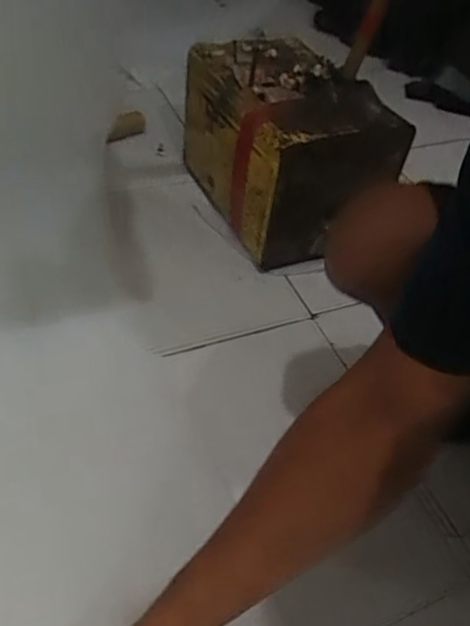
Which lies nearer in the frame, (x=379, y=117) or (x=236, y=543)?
(x=236, y=543)

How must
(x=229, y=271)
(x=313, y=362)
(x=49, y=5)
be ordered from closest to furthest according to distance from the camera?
(x=49, y=5), (x=313, y=362), (x=229, y=271)

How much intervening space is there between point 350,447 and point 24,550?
594mm

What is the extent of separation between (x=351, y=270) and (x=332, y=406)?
0.151 meters

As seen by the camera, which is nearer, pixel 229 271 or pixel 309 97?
pixel 309 97

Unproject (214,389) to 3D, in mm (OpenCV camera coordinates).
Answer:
(-31, 113, 769)

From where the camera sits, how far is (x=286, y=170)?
2.422 ft

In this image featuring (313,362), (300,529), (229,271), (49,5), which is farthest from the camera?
(229,271)

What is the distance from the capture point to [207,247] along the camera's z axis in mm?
911

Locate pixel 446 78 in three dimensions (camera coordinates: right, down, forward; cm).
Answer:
(58.3, -64.6, 142.9)

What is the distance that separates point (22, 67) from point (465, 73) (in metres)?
1.420

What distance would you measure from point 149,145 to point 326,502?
1031 mm

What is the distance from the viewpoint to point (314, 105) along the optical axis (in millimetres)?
786

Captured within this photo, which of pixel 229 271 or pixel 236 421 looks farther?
pixel 229 271

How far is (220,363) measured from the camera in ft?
2.516

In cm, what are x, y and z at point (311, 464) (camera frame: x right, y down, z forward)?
(5.3, 10.4, 35.7)

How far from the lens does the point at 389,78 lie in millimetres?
1486

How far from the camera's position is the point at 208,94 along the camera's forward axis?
85.7 cm

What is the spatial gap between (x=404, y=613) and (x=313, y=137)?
0.584 metres

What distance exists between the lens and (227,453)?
0.771 metres

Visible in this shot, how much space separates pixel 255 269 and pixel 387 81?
3.065ft

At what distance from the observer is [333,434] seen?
0.359m

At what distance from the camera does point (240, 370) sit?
0.777m
